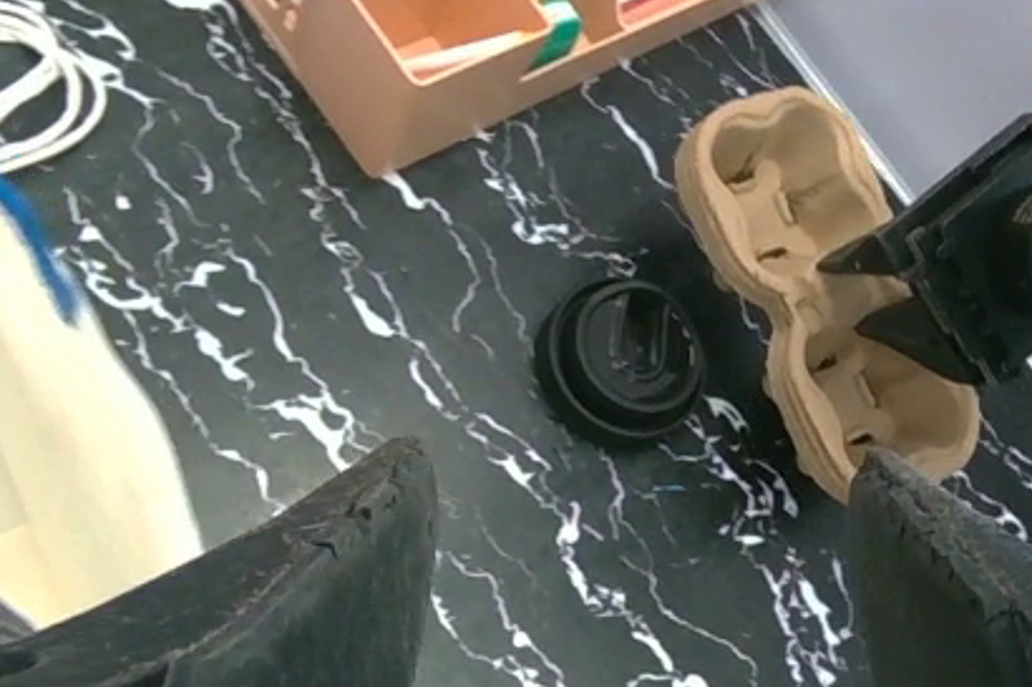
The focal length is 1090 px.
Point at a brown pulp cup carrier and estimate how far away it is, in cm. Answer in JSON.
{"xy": [774, 174], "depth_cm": 58.8}
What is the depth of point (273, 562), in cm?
9.7
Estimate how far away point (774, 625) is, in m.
0.560
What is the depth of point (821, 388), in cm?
57.3
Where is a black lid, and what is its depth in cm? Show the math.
Position in the image: (617, 356)
Endpoints: (580, 290), (658, 434)
Apparent size = sqrt((658 - 580)**2 + (434 - 290)**2) = 164 px
True size ~ 8.2 cm
Depth = focal length * true size / apparent size = 1090 * 8.2 / 164 = 54.5 cm
